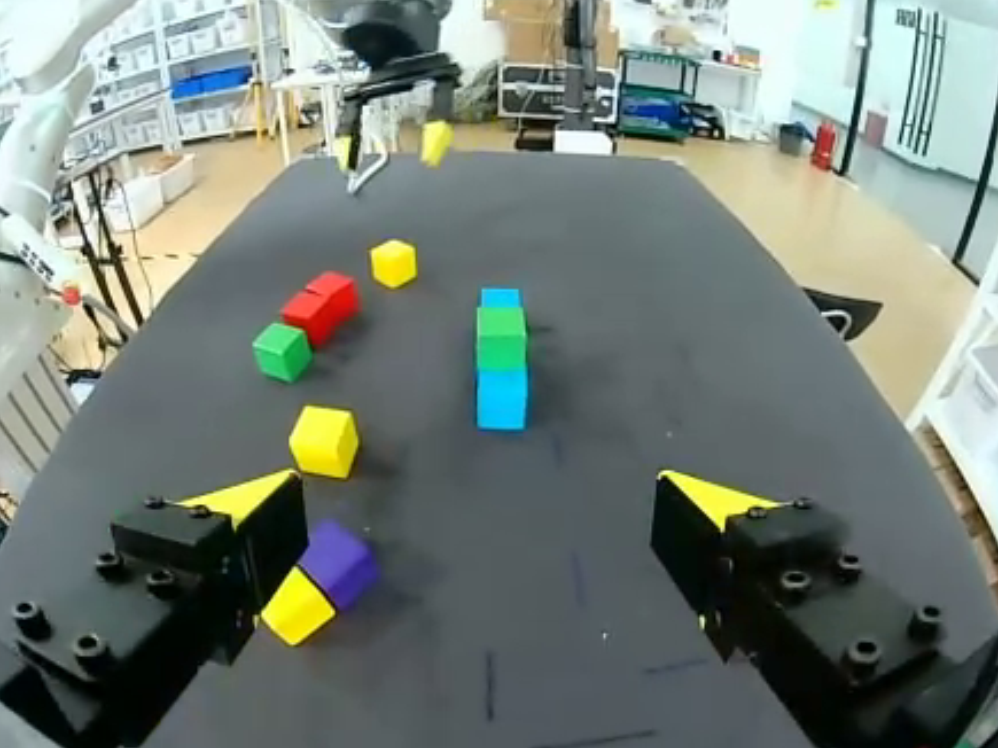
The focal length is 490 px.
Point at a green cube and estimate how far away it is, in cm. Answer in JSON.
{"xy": [281, 349], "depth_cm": 32.2}
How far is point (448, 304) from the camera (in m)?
0.425
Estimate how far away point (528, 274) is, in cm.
46.6
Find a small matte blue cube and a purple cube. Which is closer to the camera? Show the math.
Small matte blue cube: at (499, 388), depth ~ 29.4 cm
Purple cube: at (336, 561), depth ~ 19.4 cm
Comparison: 19.4 < 29.4
Closer to the camera: purple cube
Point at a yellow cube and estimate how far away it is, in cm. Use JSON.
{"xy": [326, 439], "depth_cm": 25.5}
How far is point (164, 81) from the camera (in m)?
3.575
